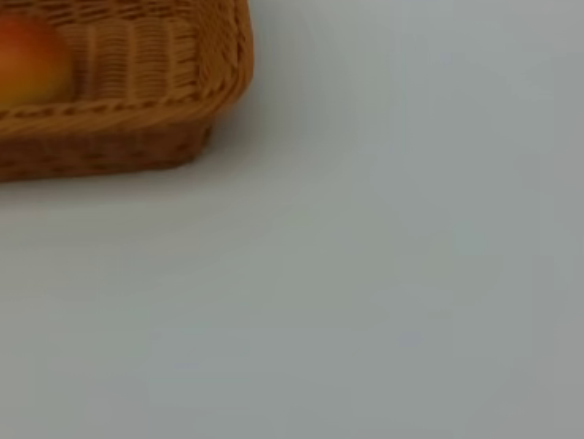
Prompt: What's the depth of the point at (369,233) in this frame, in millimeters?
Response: 480

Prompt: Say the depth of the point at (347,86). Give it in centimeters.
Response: 56.1

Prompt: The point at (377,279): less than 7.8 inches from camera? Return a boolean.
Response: false

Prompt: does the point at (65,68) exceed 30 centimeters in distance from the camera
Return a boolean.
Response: true

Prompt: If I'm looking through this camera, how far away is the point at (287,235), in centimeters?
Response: 48.3

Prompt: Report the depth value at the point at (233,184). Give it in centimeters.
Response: 51.0

